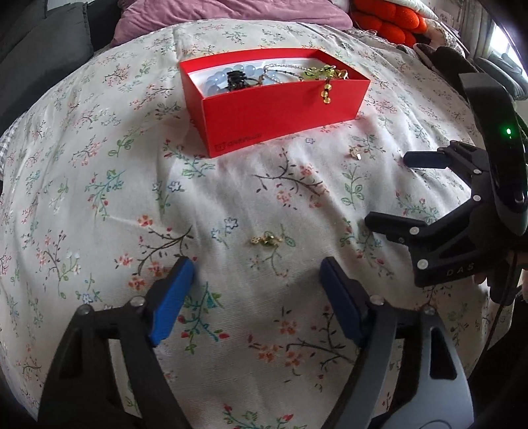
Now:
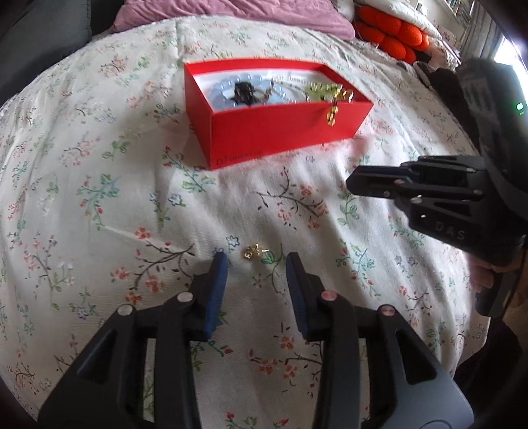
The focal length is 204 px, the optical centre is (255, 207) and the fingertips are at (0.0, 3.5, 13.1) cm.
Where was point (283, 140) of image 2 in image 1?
[280, 123]
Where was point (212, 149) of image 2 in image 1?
[208, 136]
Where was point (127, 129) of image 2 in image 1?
[131, 129]
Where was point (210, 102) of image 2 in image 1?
[204, 92]
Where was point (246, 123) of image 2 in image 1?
[238, 106]
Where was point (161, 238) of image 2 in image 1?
[163, 224]
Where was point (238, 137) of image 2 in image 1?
[233, 121]
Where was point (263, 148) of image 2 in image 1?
[261, 132]
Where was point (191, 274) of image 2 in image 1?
[190, 257]
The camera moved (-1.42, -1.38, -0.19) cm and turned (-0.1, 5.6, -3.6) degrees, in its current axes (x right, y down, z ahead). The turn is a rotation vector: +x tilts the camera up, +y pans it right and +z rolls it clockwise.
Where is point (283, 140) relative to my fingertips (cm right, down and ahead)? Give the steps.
In image 1: (280, 123)
Lens distortion: small
With the camera's turn undone = (280, 123) rotated by (0.1, -5.6, 3.6) degrees = (265, 124)
Disparity in x = 265 - 283 = -18 px
Pixels from centre = 265 - 255 = 10 px
Depth = (focal length × move right - pixels from centre × move ahead) / disparity = (204 × (-1.42) - 10 × (-0.19)) / (-18) = (-289.68 - (-1.9)) / (-18) = -287.78 / (-18) = 16.0 cm
Right of the camera ≈ 2.3 cm
Down from the camera ≈ -5.5 cm
From the fingertips = (right, down, depth) - fingertips = (2.3, -5.5, 16.0) - (0.0, 3.5, 13.1) = (2.3, -9.0, 2.9) cm
Would the fingertips close on that exact spot? no
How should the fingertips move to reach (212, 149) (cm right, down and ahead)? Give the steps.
In image 1: (208, 136)
Lens distortion: small
With the camera's turn undone = (208, 136) rotated by (0.1, -5.6, 3.6) degrees = (191, 130)
Disparity in x = 191 - 212 = -21 px
Pixels from centre = 191 - 255 = -64 px
Depth = (focal length × move right - pixels from centre × move ahead) / disparity = (204 × (-1.42) - (-64) × (-0.19)) / (-21) = (-289.68 - 12.16) / (-21) = -301.84 / (-21) = 14.4 cm
Right of the camera ≈ -3.2 cm
Down from the camera ≈ -4.3 cm
From the fingertips = (right, down, depth) - fingertips = (-3.2, -4.3, 14.4) - (0.0, 3.5, 13.1) = (-3.2, -7.8, 1.3) cm
Would the fingertips close on that exact spot? no
